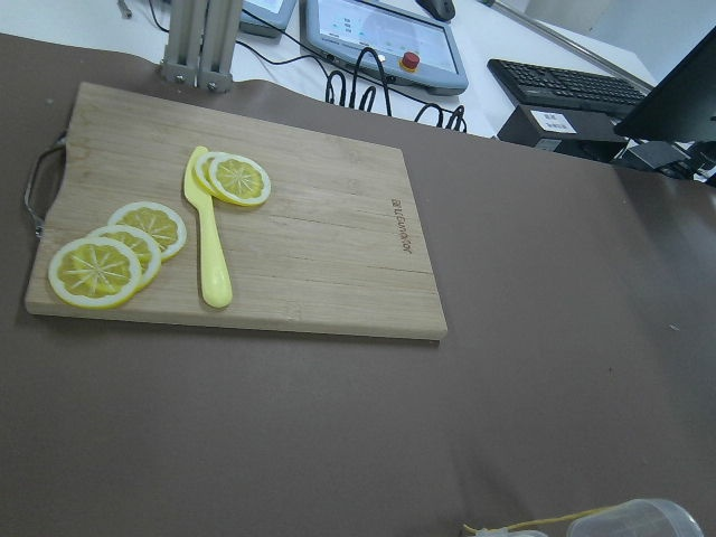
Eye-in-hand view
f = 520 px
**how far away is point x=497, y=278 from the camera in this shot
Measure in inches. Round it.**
22 in

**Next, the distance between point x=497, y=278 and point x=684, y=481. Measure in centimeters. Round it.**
26 cm

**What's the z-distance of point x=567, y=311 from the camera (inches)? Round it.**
22 in

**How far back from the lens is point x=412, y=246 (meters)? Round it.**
0.51 m

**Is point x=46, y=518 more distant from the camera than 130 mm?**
yes

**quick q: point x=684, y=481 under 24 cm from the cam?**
no

